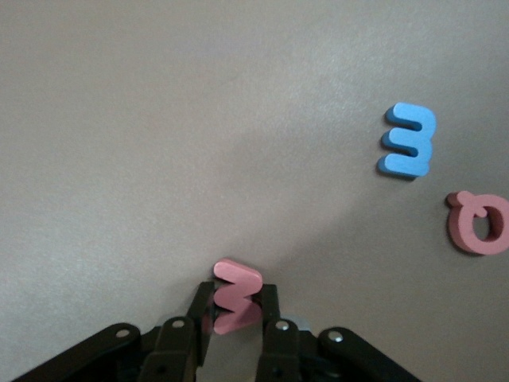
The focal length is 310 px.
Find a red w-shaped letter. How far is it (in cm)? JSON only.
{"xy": [236, 295], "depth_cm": 15.2}
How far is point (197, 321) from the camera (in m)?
0.128
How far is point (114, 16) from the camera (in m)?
0.160
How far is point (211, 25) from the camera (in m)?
0.163
